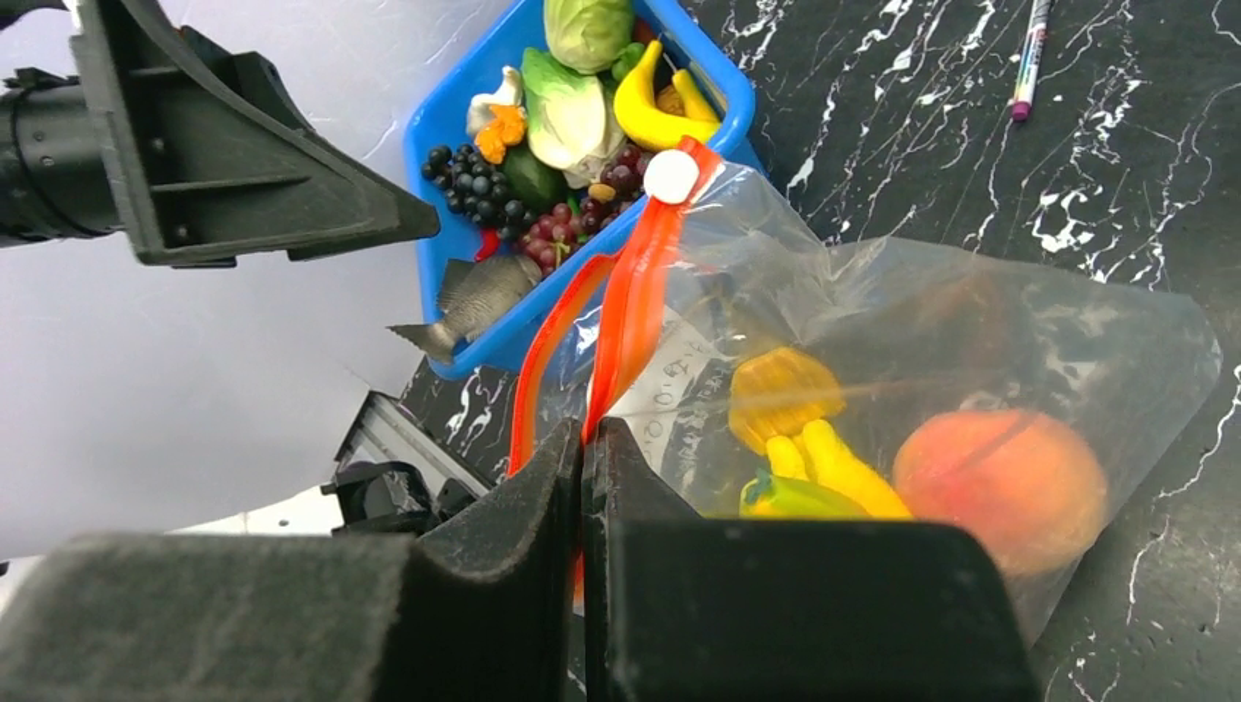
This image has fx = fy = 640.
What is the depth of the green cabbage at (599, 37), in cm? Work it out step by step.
Real span ≈ 7.7 cm
Opposite edges: (546, 37), (630, 37)
Apparent span = 630 − 546 = 84 px
Distance = focal length × real span ÷ apparent span = 640 × 7.7 ÷ 84 = 58.7 cm
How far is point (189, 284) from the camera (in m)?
0.619
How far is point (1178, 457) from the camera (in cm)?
29.7
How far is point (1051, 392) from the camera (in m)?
0.314
